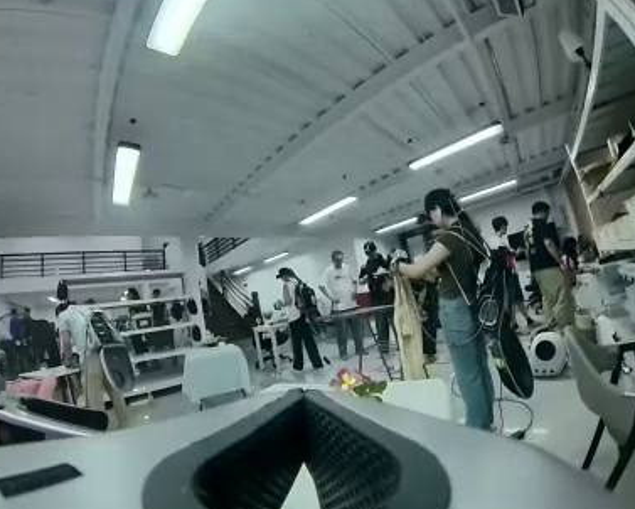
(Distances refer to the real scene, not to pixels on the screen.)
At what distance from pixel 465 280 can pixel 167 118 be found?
2786 millimetres

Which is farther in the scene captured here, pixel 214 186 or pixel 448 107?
pixel 214 186

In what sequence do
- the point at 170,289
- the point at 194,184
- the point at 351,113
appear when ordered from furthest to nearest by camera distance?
the point at 170,289
the point at 194,184
the point at 351,113

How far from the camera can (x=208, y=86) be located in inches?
73.11

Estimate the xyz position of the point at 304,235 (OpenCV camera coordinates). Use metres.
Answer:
(-0.269, -0.394, 5.116)

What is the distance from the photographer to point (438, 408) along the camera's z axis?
0.492m

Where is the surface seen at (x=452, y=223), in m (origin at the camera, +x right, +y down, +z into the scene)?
(0.811, -0.193, 1.446)

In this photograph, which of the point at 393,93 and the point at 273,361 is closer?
the point at 393,93

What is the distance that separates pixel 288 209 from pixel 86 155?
11.226 ft

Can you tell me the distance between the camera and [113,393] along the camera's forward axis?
1.792 meters

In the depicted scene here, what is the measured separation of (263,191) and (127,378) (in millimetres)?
3236

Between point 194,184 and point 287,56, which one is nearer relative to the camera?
point 287,56

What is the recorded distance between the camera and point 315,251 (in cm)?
509.9

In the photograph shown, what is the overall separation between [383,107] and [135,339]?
4.646 metres

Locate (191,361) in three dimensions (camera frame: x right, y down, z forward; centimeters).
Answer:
(-138.9, 117.5, 247.9)

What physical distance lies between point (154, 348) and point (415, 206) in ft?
17.708

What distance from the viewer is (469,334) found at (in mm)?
1356

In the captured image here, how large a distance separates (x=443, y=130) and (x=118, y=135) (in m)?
3.882

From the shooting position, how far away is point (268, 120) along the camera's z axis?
2495 mm

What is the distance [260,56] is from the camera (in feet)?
5.586

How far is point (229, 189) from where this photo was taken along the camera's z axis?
3825 mm

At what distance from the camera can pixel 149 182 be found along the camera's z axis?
302.8cm

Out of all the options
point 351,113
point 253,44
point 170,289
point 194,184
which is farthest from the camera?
point 170,289
